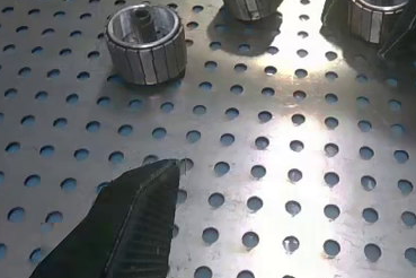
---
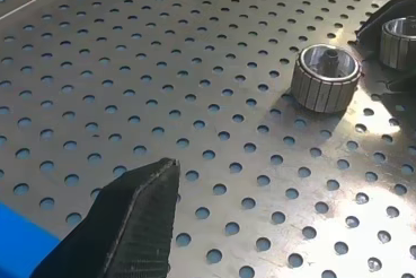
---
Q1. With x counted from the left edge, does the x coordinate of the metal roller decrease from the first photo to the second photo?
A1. no

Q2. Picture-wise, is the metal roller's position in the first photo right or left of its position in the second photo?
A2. left

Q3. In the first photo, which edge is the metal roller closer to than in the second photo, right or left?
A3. left

